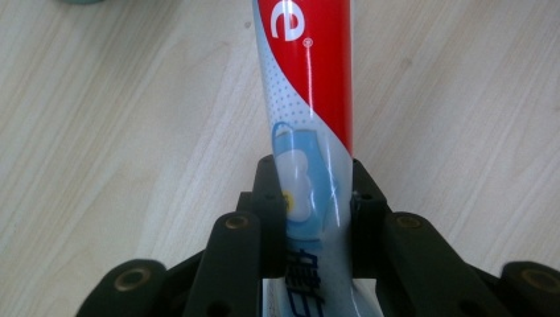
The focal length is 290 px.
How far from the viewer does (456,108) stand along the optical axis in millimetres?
150

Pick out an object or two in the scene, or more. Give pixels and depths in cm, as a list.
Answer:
- tube (311, 105): 7.1 cm

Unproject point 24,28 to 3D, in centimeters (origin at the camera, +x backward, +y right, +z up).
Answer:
(-15.0, -13.4, 6.9)

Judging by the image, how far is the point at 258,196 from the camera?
0.253 ft

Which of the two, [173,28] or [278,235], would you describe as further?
[173,28]

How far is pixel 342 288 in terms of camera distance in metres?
0.073

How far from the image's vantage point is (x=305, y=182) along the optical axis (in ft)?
0.242

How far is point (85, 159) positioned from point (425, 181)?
184mm

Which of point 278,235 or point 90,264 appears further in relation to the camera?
point 90,264

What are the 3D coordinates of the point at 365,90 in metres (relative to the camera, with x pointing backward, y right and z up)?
(-0.150, 0.045, 0.036)

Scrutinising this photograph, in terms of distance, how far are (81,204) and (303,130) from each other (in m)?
0.145

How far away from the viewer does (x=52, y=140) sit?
15.3 centimetres

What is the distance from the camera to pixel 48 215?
156mm

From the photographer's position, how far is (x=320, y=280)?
0.073 metres

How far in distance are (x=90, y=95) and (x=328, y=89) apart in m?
0.140

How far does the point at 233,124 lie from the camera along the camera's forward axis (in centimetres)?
15.2

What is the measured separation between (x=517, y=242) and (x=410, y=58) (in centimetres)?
11.5
